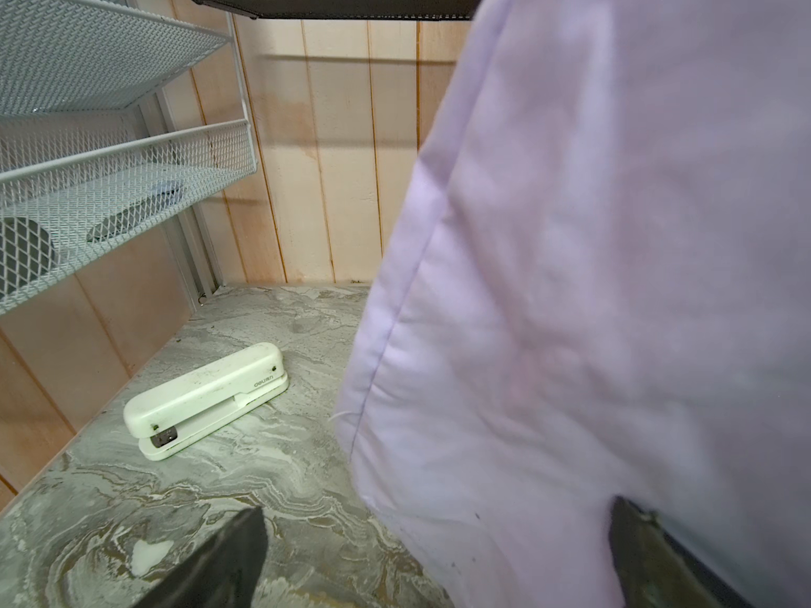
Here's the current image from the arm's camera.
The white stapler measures 0.045 metres across.
